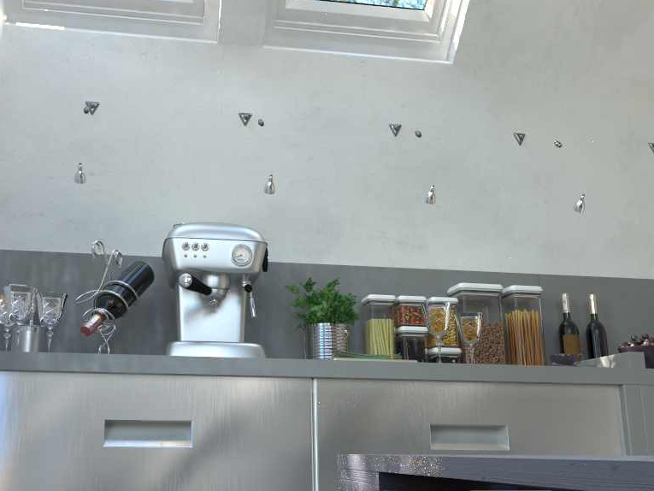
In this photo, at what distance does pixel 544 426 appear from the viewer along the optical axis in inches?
90.2

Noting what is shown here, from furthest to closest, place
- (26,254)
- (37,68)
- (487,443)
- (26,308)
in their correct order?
1. (37,68)
2. (26,254)
3. (487,443)
4. (26,308)

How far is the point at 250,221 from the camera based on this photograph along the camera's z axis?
2802mm

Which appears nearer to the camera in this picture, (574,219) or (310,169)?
(310,169)

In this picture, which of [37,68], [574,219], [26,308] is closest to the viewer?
[26,308]

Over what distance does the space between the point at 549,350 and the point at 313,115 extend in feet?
4.20

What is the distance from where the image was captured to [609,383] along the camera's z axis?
2352 millimetres

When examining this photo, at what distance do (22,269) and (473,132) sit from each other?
1.85 metres

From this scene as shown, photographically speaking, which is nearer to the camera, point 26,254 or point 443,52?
point 26,254

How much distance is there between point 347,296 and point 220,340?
0.47 m

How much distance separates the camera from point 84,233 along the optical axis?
2.63 metres

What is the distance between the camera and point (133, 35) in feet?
9.48

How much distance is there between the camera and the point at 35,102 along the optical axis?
107 inches

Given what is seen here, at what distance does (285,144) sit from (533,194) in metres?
1.03

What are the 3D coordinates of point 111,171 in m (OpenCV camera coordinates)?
(-0.79, -0.27, 2.72)

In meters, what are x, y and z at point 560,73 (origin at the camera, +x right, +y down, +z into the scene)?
(0.98, -0.72, 3.32)

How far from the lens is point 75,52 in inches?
111

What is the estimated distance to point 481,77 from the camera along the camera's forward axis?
3.22 metres

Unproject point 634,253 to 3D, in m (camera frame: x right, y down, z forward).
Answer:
(1.23, 0.04, 3.17)

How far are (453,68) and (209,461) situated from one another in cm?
197

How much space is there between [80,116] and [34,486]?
1.42m

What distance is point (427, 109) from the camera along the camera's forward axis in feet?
10.2
